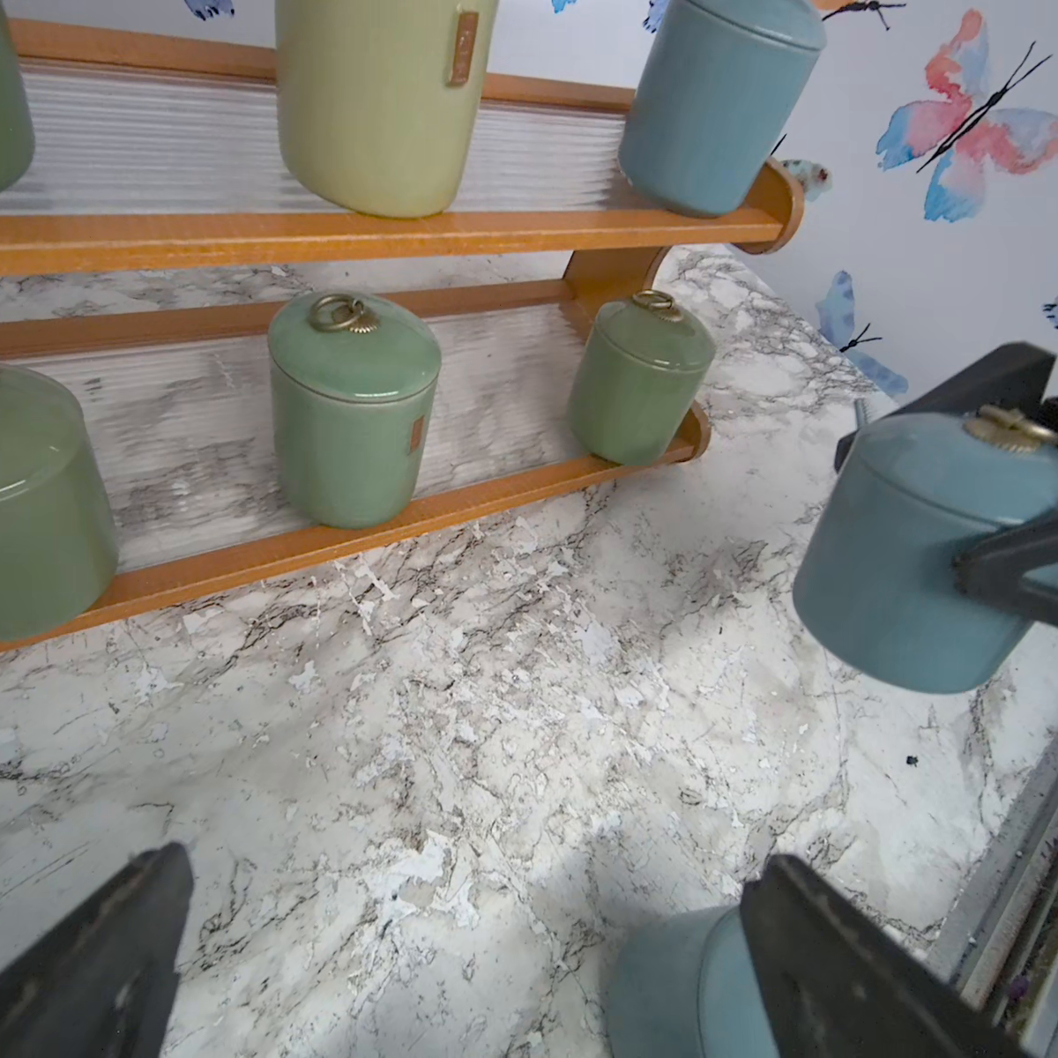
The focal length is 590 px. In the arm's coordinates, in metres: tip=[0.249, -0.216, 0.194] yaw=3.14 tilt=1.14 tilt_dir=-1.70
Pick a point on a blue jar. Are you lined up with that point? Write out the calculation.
Blue jar: pixel (733, 56)
Where the gripper would land if lowered vertically: (340, 961)
Gap right in the image: about 0.113 m
Gap up in the image: about 0.301 m
Image right, in the arm's axes = (cos(yaw), sin(yaw)) = (cos(3.14), sin(3.14)) = (-1.000, 0.002)
Image up, in the arm's axes = (-sin(yaw), cos(yaw)) = (-0.002, -1.000)
Move = gap right * image right + gap up * image up = 0.113 * (-1.000, 0.002) + 0.301 * (-0.002, -1.000) = (-0.114, -0.301) m
Goal = tip + move = (0.249, -0.216) + (-0.114, -0.301) = (0.135, -0.517) m
Distance to move = sqrt((-0.114)^2 + (-0.301)^2) = 0.322 m
Lined up (within 0.02 m)? 0.322 >= 0.02, so no
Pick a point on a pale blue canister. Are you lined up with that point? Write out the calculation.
Pale blue canister: pixel (686, 1008)
Where the gripper would land if lowered vertically: (340, 961)
Gap right in the image: about 0.110 m
Gap up in the image: about -0.015 m
Image right, in the arm's axes = (cos(yaw), sin(yaw)) = (cos(3.14), sin(3.14)) = (-1.000, 0.002)
Image up, in the arm's axes = (-sin(yaw), cos(yaw)) = (-0.002, -1.000)
Move = gap right * image right + gap up * image up = 0.110 * (-1.000, 0.002) + (-0.015) * (-0.002, -1.000) = (-0.110, 0.015) m
Goal = tip + move = (0.249, -0.216) + (-0.110, 0.015) = (0.139, -0.201) m
Distance to move = sqrt((-0.110)^2 + 0.015^2) = 0.111 m
Lined up (within 0.02 m)? 0.111 >= 0.02, so no
